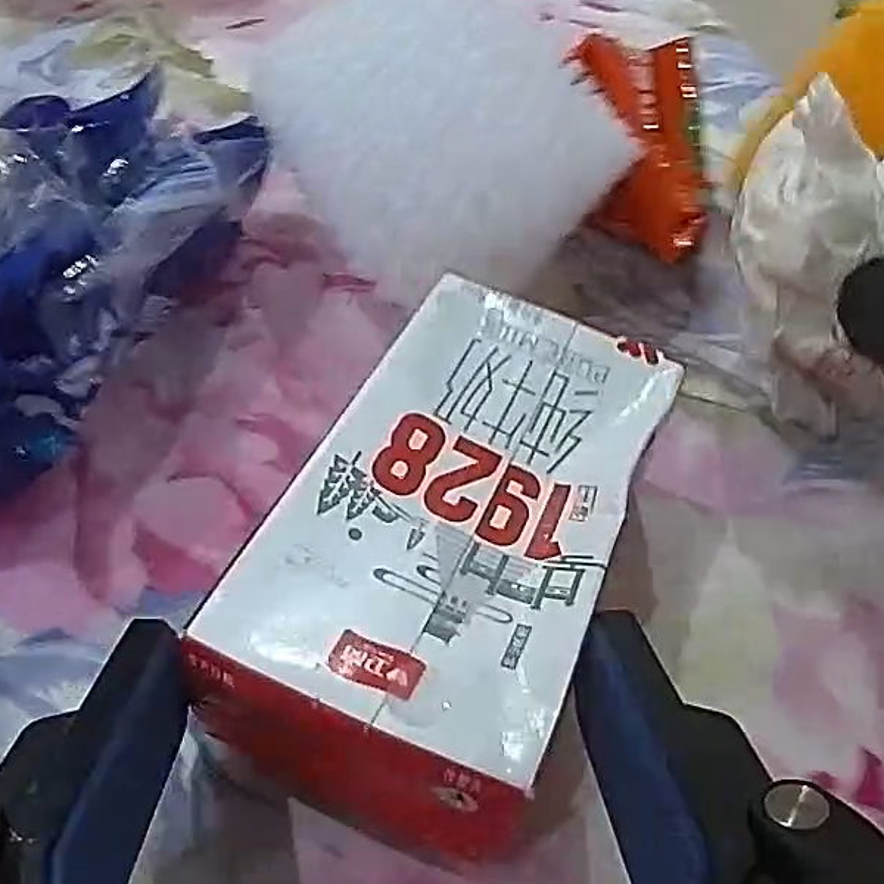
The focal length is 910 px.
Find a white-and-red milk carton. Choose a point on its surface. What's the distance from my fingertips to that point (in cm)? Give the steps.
Where the fingertips would meet: pixel (370, 642), depth ≈ 13.1 cm
White-and-red milk carton: pixel (433, 557), depth ≈ 10.7 cm
Ahead = object depth - fingertip depth = 10.7 - 13.1 = -2.4 cm
Right of the fingertips ≈ 0.8 cm
Down from the fingertips ≈ -1.7 cm
Distance = sqrt(ahead^2 + right^2 + down^2) = sqrt((-2.4)^2 + 0.8^2 + (-1.7)^2) = 3.0 cm
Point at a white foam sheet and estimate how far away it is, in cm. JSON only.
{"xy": [448, 108], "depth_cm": 16.5}
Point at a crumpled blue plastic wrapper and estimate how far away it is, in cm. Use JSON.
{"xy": [43, 307], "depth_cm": 13.3}
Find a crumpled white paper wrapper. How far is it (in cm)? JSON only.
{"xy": [875, 218], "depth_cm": 15.3}
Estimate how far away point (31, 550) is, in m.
0.148
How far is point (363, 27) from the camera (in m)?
0.171
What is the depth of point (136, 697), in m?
0.095
